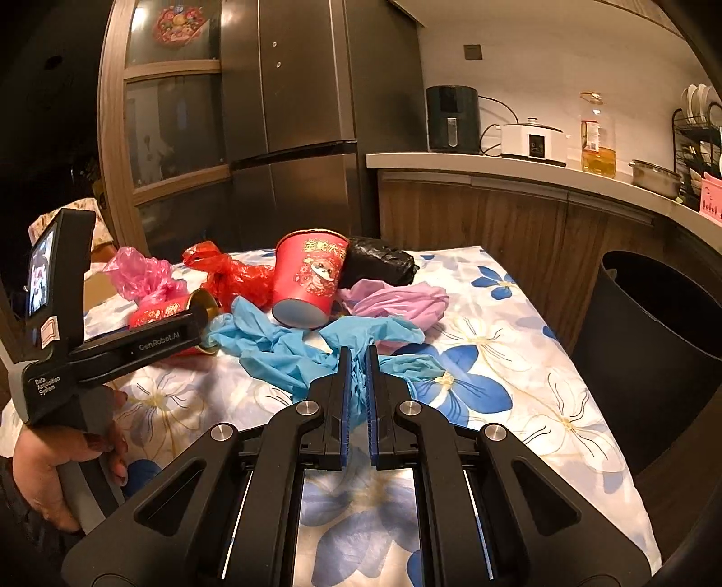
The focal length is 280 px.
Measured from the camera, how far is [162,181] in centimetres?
91.8

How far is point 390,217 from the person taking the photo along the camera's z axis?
911 millimetres

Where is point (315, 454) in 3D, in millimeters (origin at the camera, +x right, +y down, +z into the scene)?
(-11, 45, 64)

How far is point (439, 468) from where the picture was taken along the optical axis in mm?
53

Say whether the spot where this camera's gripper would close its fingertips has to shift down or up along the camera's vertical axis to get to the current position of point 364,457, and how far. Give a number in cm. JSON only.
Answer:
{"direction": "down", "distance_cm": 6.6}

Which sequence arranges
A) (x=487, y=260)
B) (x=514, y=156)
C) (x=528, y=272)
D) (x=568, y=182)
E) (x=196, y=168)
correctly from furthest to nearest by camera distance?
(x=196, y=168), (x=514, y=156), (x=528, y=272), (x=568, y=182), (x=487, y=260)

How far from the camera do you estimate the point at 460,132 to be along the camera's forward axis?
0.876 m

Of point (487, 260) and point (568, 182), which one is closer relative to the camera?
point (487, 260)

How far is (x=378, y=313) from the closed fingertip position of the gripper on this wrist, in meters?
0.098

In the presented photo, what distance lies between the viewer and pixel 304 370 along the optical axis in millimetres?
123

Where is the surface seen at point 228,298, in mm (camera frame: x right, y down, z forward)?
(-139, 12, 272)

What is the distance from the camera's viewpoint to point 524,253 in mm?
689

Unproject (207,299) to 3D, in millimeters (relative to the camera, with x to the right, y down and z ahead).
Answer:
(-154, 12, 254)

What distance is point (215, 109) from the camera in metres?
1.035

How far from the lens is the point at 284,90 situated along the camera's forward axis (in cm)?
74.8

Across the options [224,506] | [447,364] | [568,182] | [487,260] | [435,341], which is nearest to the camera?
[224,506]

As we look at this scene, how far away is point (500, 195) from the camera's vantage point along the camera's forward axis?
0.664 metres

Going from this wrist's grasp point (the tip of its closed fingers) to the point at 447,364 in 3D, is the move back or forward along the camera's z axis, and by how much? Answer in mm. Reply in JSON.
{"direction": "forward", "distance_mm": 81}

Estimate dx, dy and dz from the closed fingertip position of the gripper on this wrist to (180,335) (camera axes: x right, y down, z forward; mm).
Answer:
(-107, -8, 8)

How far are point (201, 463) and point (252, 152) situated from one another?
1167 mm

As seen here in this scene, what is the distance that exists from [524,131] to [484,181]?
1.026 feet

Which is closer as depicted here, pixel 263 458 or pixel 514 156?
pixel 263 458

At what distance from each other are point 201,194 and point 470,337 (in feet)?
4.292

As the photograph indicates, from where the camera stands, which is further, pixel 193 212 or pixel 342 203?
pixel 193 212

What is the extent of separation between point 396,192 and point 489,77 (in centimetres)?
80.1

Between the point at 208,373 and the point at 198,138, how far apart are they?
1306mm

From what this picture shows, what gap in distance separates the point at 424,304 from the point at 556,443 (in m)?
0.155
